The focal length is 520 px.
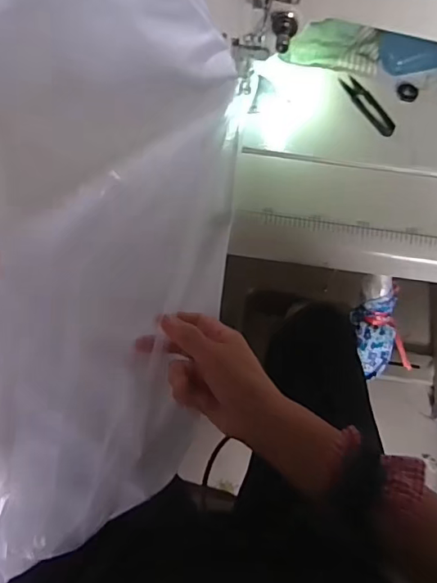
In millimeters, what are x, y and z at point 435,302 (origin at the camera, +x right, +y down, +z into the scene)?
(560, 29, 1308)

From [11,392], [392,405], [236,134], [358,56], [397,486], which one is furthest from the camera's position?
[392,405]

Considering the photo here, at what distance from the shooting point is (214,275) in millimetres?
530

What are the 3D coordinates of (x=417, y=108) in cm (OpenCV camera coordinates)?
(23.8, -21.8, 62.1)

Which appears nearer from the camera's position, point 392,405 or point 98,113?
point 98,113

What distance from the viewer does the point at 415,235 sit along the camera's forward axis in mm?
548

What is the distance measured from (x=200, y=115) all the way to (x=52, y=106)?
0.159 m

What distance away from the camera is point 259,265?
4.042ft

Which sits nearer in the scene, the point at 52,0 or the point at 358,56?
the point at 52,0

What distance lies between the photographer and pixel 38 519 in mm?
448

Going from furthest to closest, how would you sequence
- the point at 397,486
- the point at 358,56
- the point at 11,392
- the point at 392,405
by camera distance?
the point at 392,405 → the point at 358,56 → the point at 11,392 → the point at 397,486

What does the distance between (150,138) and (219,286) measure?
0.557 ft

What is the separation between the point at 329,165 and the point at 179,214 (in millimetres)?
178

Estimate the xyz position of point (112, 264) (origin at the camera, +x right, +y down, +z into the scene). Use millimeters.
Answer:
(-103, -25, 509)

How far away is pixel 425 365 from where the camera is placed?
1.248 meters

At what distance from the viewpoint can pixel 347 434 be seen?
425 mm

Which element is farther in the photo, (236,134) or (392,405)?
(392,405)

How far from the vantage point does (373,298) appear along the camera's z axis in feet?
2.417

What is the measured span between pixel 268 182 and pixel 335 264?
117 millimetres

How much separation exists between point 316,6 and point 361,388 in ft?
1.471

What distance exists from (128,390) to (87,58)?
0.336 m

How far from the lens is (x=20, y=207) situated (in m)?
0.406

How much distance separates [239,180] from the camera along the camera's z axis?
22.35 inches
